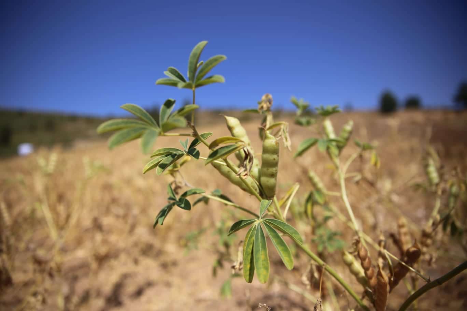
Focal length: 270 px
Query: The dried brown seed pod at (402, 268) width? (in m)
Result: Roughly 0.016 m.
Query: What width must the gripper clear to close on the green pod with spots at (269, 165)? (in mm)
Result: Somewhere near 17 mm.
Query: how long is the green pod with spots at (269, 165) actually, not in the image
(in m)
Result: 0.064 m.
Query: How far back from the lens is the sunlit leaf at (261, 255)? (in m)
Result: Approximately 0.259 m.
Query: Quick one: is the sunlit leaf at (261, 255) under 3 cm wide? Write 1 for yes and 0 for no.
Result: 1
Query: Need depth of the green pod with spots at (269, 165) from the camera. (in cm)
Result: About 27.3 cm from the camera.
